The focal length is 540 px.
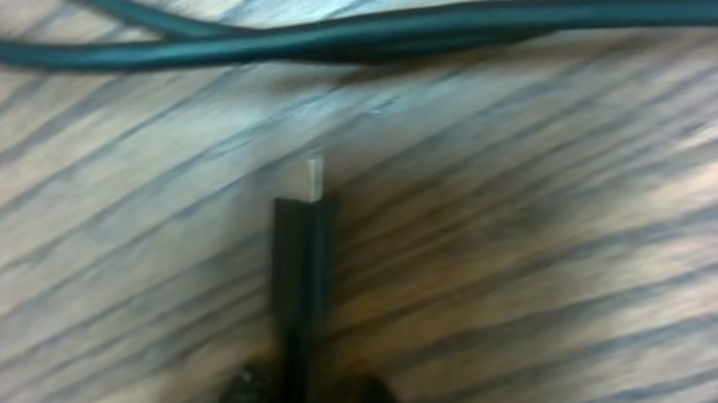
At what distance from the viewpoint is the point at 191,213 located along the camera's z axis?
0.315 feet

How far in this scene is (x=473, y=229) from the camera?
0.096 m

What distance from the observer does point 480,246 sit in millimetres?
96

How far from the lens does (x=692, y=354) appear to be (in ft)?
0.317

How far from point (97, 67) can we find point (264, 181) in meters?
0.036

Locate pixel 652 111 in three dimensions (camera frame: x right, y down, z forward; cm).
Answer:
(5.0, -1.5, 9.4)

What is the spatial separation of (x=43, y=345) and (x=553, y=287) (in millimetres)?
94

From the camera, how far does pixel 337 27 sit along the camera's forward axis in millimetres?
91

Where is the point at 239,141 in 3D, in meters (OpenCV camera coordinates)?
(-0.021, -0.011, 0.095)

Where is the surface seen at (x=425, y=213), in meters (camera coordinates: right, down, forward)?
(0.011, 0.002, 0.096)

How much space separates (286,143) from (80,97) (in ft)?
0.128

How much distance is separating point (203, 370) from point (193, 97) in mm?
50

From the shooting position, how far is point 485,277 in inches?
3.79

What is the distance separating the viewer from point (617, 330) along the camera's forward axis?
0.317ft

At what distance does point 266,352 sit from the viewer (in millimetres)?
97

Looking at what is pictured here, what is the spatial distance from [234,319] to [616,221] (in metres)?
0.069

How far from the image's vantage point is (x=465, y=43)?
0.092m
